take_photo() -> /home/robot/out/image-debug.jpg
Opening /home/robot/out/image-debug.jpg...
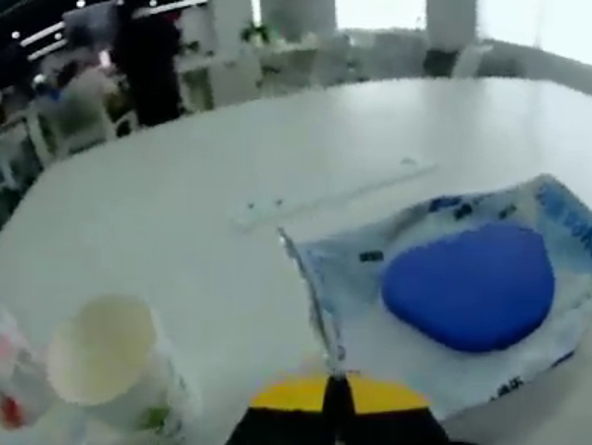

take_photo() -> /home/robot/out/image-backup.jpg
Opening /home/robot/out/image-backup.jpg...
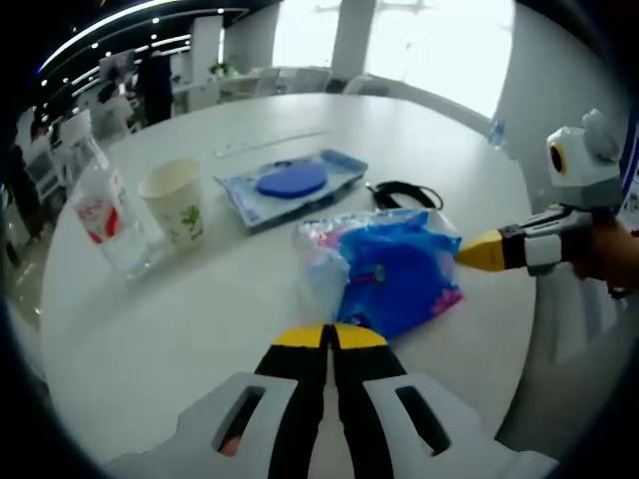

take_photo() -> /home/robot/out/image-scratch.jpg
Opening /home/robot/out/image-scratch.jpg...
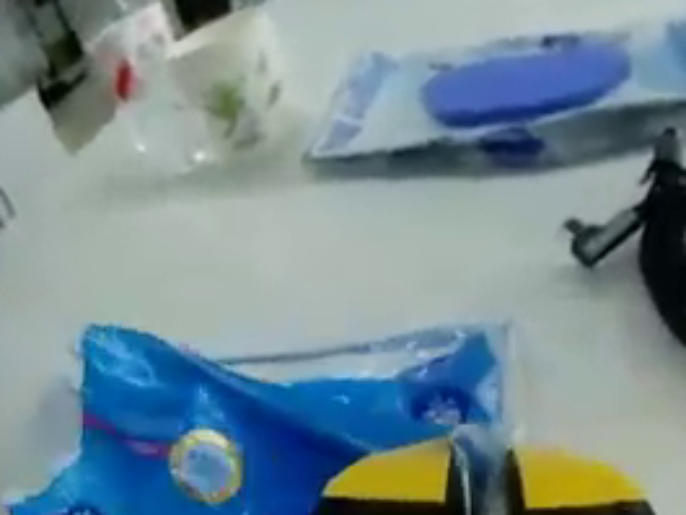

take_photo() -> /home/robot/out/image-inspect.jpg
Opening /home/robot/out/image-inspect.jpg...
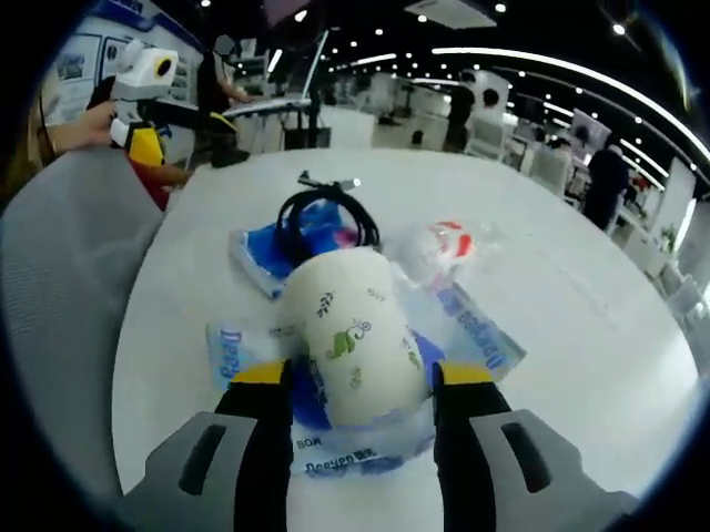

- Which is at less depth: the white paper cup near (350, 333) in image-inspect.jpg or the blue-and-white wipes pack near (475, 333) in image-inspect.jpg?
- the white paper cup
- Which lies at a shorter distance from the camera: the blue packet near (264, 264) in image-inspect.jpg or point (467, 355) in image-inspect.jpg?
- point (467, 355) in image-inspect.jpg
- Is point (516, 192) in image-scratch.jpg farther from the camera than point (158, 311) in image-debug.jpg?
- nope
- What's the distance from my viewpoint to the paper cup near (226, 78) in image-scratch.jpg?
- 28.9cm
